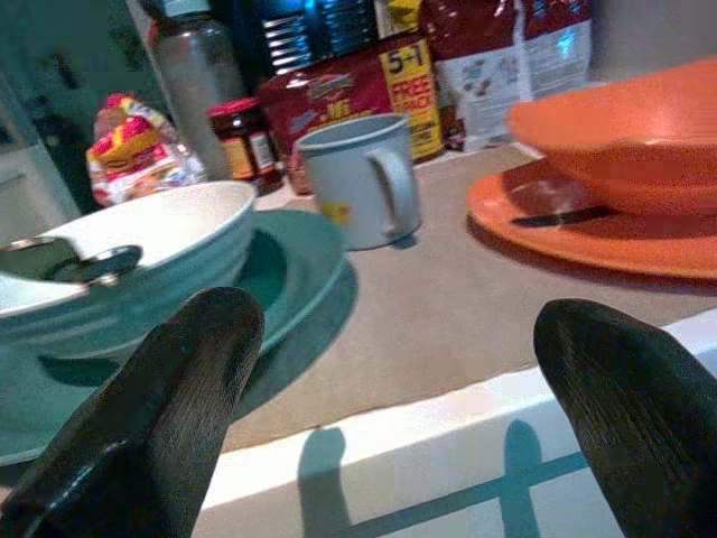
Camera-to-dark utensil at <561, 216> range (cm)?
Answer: Approx. 28.2 centimeters.
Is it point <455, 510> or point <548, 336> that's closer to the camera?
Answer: Point <548, 336>.
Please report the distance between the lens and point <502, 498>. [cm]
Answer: Approx. 18.9 centimeters.
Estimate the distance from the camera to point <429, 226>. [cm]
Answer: Approx. 33.5 centimeters.
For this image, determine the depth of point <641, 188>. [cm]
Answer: Approx. 21.9 centimeters.
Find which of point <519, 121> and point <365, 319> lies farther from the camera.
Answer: Point <519, 121>.
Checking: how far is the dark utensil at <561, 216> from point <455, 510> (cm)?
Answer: Approx. 18.4 centimeters.
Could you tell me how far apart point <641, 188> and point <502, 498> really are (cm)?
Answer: Approx. 15.7 centimeters.
